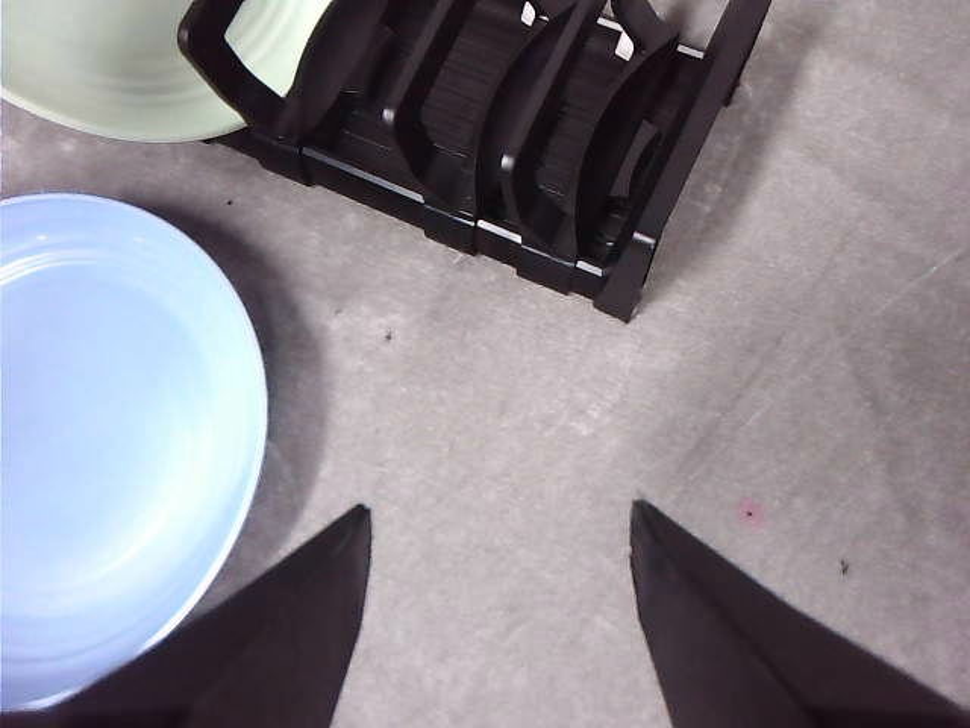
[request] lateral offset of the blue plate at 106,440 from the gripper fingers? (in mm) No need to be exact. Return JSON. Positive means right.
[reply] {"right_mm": -161}
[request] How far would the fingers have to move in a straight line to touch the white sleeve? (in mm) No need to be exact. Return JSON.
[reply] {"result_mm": null}
